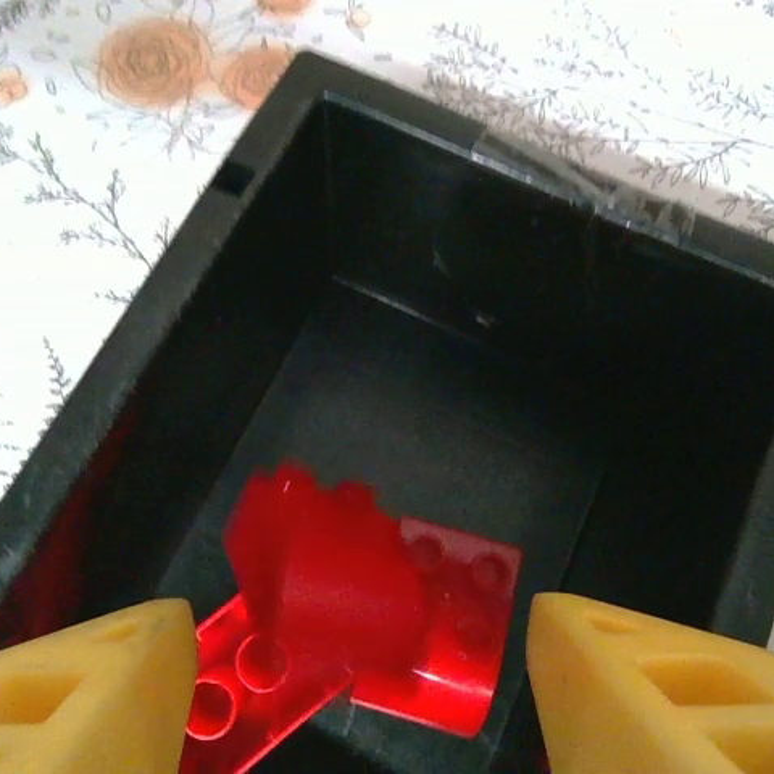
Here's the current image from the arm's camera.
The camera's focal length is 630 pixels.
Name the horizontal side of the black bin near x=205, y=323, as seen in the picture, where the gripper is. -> right
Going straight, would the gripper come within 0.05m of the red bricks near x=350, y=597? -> yes
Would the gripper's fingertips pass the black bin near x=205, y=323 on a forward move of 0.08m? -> yes
